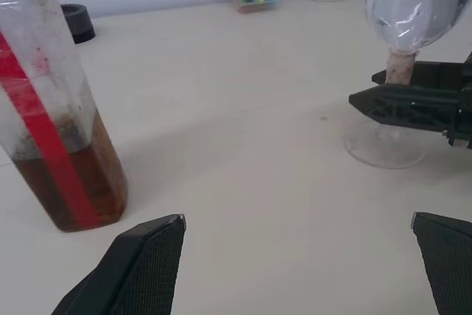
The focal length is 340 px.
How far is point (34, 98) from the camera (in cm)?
16.0
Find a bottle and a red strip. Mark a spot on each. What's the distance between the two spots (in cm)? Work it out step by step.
Bottle: at (54, 137), depth ≈ 17.5 cm
Red strip: at (15, 84), depth ≈ 15.4 cm
Difference in the image plane ≈ 2.2 cm
Depth difference = 17.5 − 15.4 = 2.1 cm
Total distance = √(difference in the image plane² + depth difference²) = √(2.2² + 2.1²) = 3.0 cm
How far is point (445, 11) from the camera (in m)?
0.186
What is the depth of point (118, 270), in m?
0.066
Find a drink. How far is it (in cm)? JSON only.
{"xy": [96, 163], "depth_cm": 19.5}
